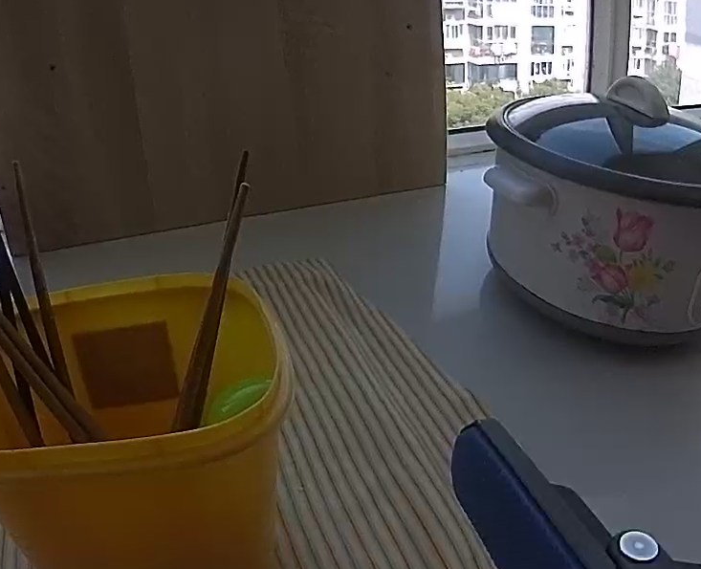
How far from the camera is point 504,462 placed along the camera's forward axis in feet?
0.309

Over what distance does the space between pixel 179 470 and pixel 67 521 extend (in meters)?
0.054

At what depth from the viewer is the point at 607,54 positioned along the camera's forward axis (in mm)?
885

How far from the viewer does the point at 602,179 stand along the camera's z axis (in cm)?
38.2

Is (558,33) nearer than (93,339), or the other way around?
(93,339)

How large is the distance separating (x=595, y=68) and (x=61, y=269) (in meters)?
0.894

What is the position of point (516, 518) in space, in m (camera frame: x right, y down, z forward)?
(0.028, 0.037, 0.087)

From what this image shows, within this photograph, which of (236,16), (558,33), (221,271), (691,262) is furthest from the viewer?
(558,33)

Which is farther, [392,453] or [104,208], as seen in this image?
[104,208]

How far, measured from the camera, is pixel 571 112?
51.3cm

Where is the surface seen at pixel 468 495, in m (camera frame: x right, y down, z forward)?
(0.023, 0.039, 0.104)

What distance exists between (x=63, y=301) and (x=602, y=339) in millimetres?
399

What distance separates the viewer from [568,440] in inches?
14.95

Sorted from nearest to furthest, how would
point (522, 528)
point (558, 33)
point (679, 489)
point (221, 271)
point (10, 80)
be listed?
point (522, 528)
point (221, 271)
point (679, 489)
point (10, 80)
point (558, 33)

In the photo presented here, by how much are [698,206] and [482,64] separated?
55.8 cm

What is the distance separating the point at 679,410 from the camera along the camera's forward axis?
400mm

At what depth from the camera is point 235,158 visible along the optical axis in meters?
0.641

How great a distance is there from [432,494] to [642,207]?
23.8cm

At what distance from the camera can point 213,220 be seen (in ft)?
2.177

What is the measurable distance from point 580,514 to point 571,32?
0.978m

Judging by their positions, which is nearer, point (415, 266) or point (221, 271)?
point (221, 271)

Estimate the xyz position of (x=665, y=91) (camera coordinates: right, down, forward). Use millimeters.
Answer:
(668, -365, 1039)

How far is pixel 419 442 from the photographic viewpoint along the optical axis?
0.373 meters
